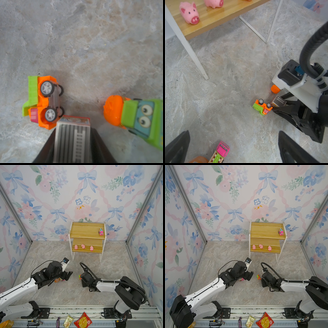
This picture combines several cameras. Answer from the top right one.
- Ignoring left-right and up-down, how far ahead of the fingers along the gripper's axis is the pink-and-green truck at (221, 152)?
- 6.2 cm
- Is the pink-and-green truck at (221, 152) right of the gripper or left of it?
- Left
